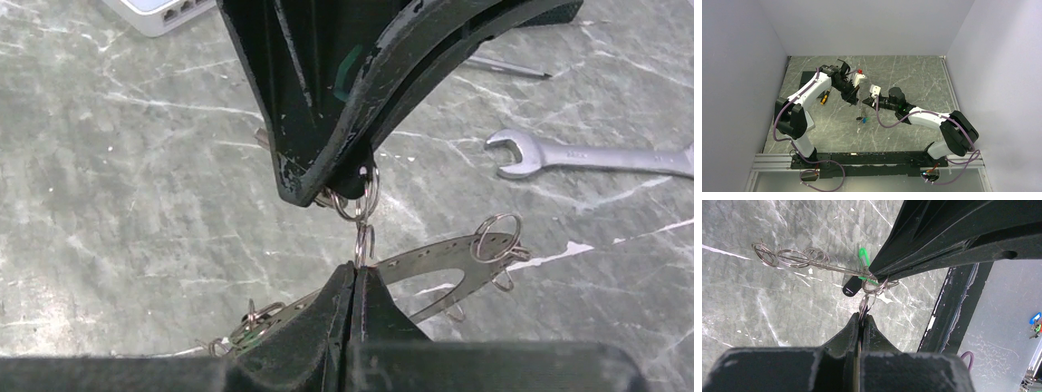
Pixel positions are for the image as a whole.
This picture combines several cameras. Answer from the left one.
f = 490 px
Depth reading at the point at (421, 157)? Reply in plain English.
Maybe 0.365 metres.
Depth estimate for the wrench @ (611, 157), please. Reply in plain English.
The wrench @ (611, 157) sits about 0.380 metres away.
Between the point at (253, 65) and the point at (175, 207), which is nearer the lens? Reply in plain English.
The point at (253, 65), it seems.
